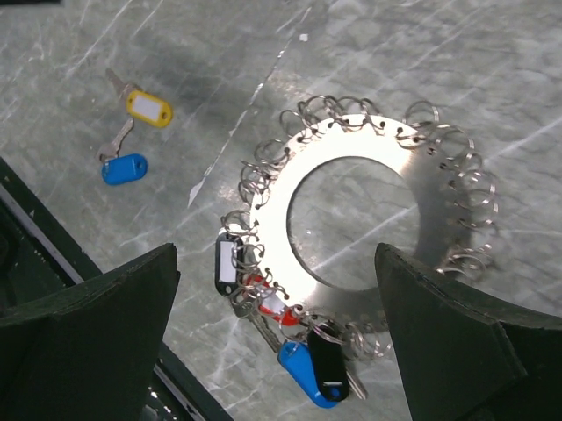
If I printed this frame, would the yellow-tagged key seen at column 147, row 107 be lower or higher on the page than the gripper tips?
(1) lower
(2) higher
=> (2) higher
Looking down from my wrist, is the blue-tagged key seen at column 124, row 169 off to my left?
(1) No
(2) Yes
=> (2) Yes
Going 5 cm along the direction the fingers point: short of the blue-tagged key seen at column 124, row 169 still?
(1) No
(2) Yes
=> (2) Yes
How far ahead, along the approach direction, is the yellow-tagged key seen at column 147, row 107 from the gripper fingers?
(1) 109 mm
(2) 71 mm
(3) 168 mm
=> (3) 168 mm
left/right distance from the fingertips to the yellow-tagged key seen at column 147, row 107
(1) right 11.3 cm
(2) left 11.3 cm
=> (2) left 11.3 cm
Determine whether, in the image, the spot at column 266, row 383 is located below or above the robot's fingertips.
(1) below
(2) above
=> (1) below
